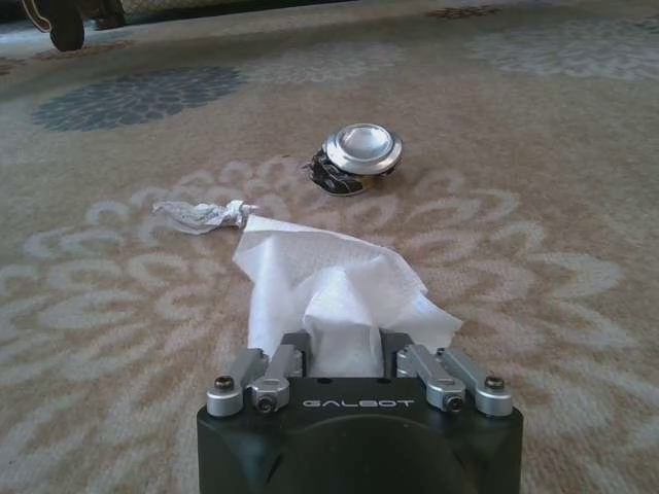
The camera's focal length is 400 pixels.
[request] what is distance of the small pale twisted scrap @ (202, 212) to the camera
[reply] around 32.7 centimetres
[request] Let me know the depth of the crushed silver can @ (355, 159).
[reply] around 33.7 centimetres
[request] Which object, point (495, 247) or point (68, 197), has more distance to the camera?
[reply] point (68, 197)
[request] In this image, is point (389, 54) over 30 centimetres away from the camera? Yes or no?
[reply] yes
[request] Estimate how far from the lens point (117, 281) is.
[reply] around 28.9 centimetres
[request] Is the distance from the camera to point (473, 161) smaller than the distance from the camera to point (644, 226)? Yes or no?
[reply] no
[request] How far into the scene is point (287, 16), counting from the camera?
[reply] around 138.0 centimetres
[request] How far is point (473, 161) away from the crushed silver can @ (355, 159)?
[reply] around 12.6 centimetres
